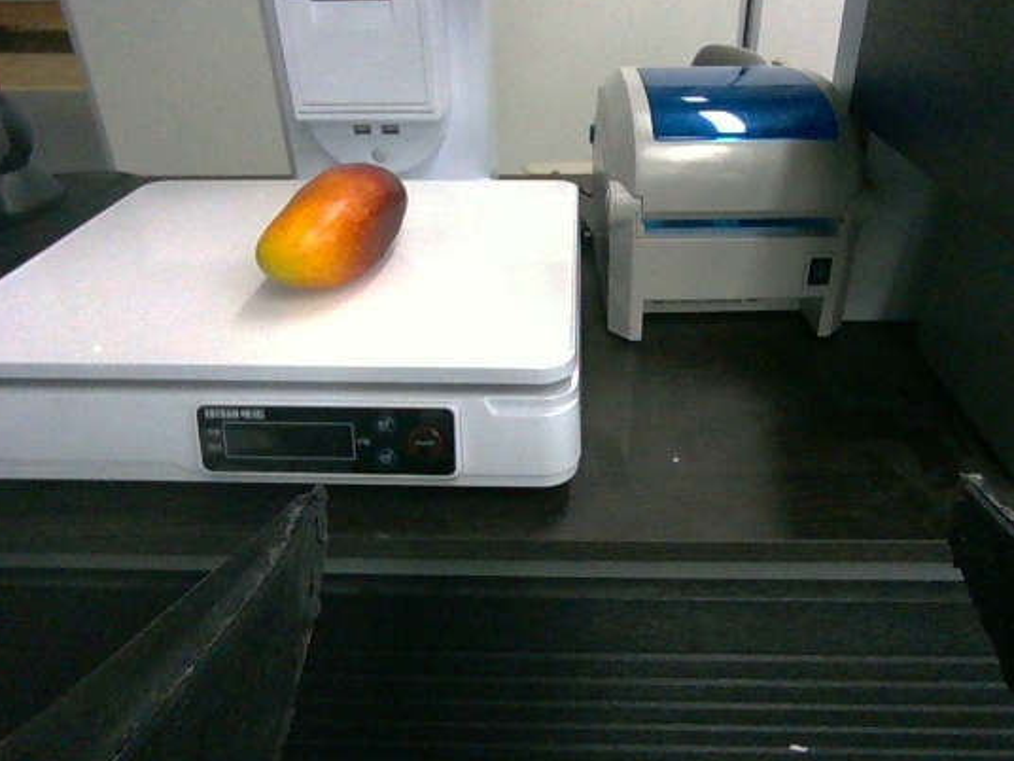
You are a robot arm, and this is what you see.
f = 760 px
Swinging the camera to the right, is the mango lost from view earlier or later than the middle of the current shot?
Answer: earlier
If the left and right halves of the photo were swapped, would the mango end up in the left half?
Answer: no
